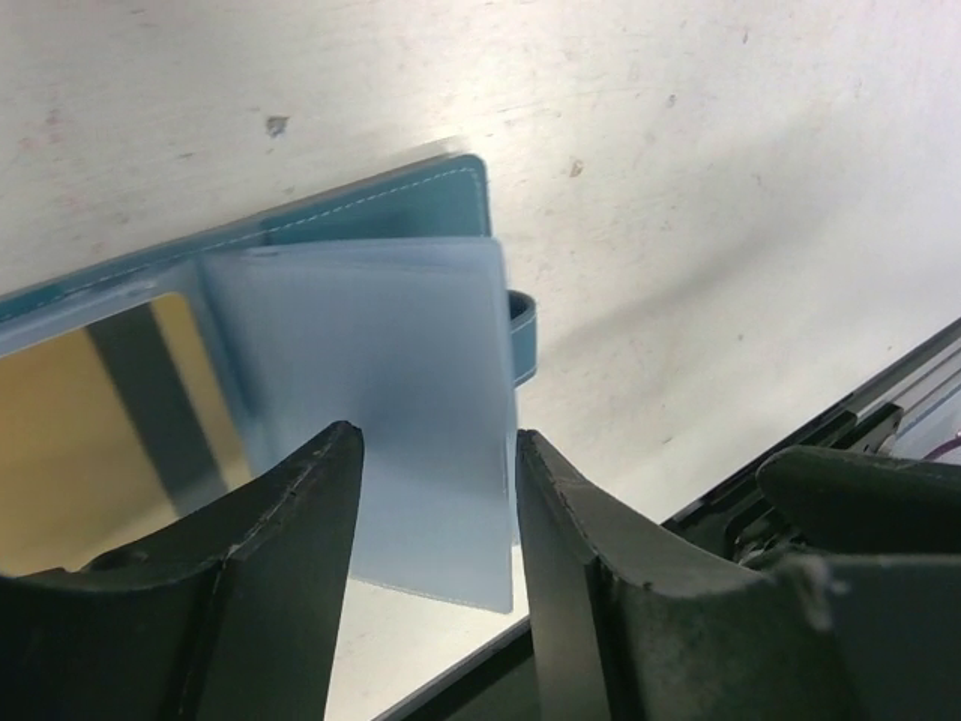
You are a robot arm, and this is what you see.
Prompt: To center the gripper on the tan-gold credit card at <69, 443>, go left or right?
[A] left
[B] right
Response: [A]

